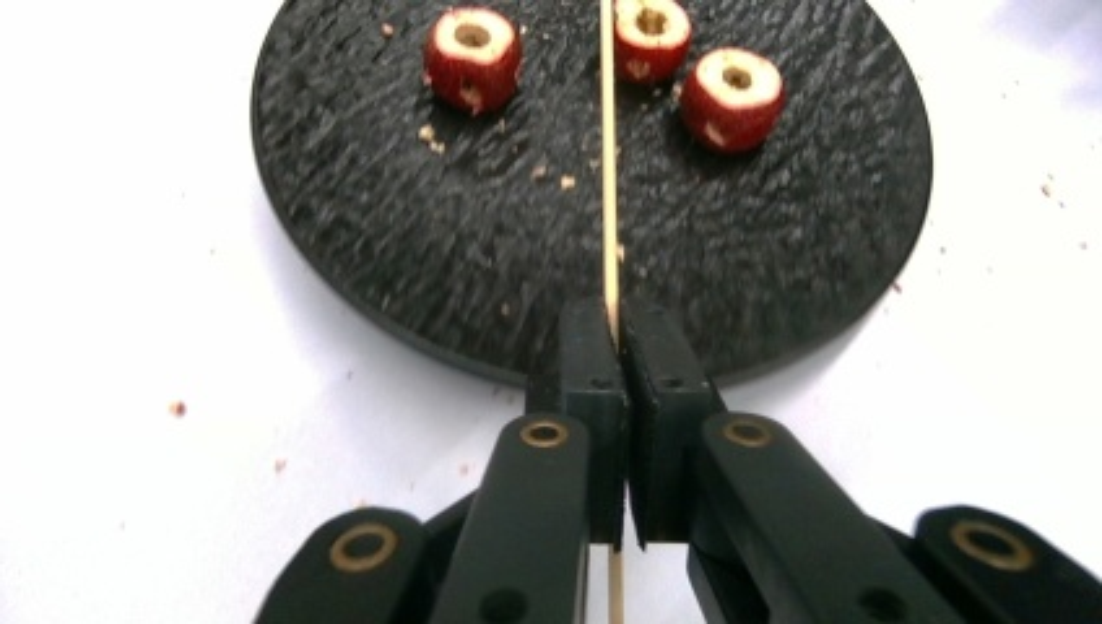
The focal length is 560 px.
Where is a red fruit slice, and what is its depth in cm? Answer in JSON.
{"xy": [471, 45], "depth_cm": 17.5}
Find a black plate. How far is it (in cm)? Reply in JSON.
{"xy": [448, 237], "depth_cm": 15.7}
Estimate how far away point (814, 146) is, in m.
0.181
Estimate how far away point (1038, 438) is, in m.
0.159
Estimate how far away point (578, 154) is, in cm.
17.9
